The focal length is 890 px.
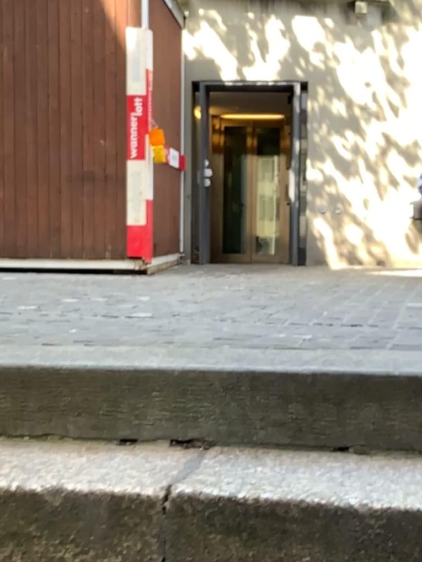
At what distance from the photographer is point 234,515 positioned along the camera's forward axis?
145 centimetres

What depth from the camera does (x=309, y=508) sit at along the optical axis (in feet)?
4.64

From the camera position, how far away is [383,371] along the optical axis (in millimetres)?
1702

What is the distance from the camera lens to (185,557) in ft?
4.85

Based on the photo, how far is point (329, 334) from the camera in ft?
7.36

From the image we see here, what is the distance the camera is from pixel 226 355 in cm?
195

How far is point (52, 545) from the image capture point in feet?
5.02

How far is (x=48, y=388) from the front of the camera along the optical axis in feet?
6.07
